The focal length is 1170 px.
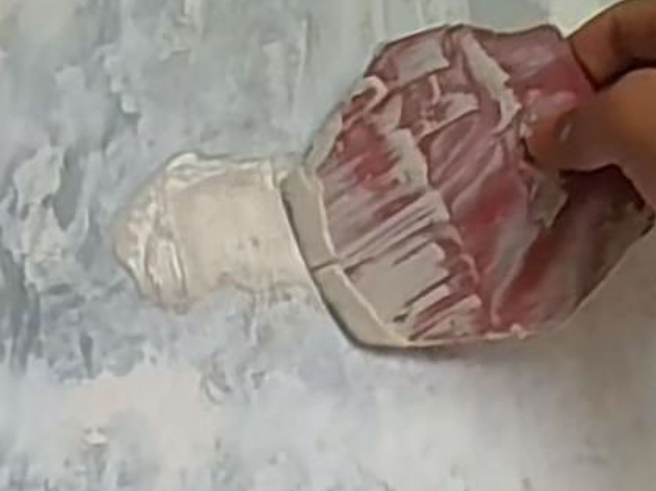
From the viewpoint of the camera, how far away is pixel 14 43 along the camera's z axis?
38.1 cm

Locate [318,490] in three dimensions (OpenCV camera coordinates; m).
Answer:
(-0.003, 0.075, 0.360)

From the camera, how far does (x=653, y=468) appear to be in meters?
0.376

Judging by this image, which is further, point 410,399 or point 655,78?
point 410,399

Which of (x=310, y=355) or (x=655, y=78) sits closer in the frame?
(x=655, y=78)

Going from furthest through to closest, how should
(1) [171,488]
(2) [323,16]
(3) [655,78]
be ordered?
(2) [323,16] → (1) [171,488] → (3) [655,78]

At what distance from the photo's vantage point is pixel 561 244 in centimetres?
35.3

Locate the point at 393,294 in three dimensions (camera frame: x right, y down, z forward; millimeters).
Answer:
(21, 15, 366)

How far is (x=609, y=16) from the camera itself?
349 millimetres

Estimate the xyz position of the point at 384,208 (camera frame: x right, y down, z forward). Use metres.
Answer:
(0.018, -0.012, 0.371)

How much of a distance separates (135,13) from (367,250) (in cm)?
11.0

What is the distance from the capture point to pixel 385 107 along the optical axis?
0.373 meters

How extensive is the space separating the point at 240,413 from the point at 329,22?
0.135m

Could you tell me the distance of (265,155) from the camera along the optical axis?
38.3 centimetres

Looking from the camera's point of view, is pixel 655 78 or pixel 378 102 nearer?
pixel 655 78

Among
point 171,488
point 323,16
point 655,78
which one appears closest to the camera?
point 655,78

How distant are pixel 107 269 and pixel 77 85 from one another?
2.40 inches

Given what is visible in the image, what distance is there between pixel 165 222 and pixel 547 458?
0.142 meters

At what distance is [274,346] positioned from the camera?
0.369m

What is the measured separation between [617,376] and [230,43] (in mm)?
169

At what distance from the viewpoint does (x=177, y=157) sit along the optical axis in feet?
1.241

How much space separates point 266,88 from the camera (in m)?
0.389

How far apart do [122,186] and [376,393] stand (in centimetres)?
10.3
